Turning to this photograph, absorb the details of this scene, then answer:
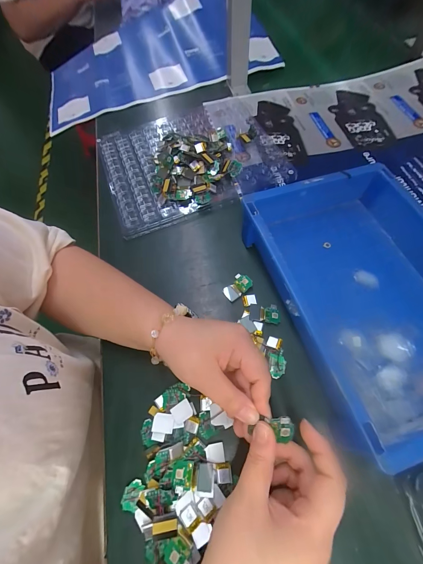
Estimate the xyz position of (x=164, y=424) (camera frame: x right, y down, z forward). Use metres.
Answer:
(-0.049, 0.150, 0.271)

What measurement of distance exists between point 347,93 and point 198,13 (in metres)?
0.531

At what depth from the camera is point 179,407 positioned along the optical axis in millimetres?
277

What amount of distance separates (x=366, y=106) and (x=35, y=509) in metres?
0.776

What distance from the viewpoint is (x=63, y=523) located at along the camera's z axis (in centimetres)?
18.9

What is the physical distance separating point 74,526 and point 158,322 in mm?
171

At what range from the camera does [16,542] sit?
0.499ft

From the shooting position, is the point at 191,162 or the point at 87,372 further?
the point at 191,162

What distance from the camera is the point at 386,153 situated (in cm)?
46.7

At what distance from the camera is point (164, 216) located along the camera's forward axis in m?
0.405

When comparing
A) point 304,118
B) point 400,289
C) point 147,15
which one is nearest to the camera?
point 400,289

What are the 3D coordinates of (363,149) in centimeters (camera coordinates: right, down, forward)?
(28.7, -24.9, 48.4)

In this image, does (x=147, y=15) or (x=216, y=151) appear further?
(x=147, y=15)

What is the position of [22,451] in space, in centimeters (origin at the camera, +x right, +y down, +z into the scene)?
(-12.6, 11.2, 17.0)

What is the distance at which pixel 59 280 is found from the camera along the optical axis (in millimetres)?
282

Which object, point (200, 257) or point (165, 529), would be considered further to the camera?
point (200, 257)

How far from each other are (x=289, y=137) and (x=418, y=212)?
0.859 ft

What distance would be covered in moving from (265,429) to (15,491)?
0.174m

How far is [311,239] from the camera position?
35.9cm

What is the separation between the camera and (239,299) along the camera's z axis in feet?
1.103

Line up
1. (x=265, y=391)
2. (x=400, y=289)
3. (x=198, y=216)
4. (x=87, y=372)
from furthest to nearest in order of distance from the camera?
1. (x=198, y=216)
2. (x=400, y=289)
3. (x=87, y=372)
4. (x=265, y=391)

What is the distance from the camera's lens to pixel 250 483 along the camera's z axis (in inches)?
7.50

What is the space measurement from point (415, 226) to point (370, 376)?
0.704 feet
